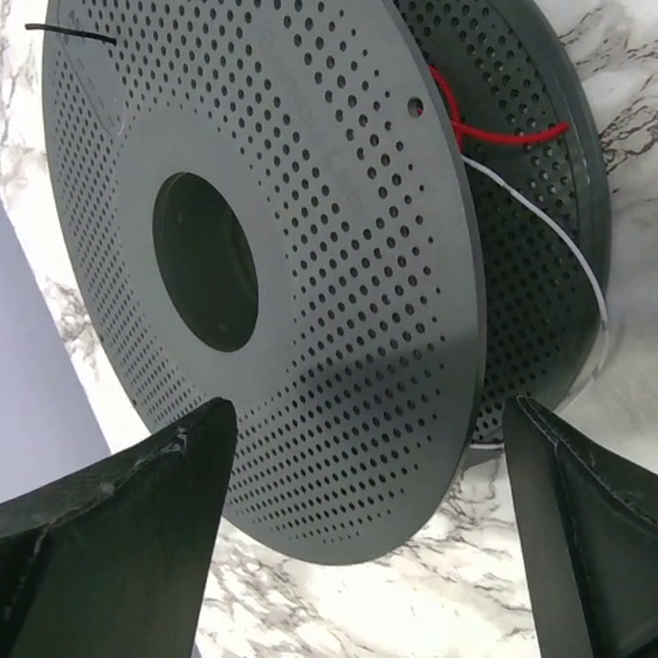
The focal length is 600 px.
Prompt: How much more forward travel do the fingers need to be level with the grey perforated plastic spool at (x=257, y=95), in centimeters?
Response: 4.9

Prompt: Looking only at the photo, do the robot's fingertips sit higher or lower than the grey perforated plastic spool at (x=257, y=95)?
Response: lower

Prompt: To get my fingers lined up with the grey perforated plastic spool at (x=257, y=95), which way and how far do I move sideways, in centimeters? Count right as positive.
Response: -2.6

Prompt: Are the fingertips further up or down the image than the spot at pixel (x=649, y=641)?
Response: up

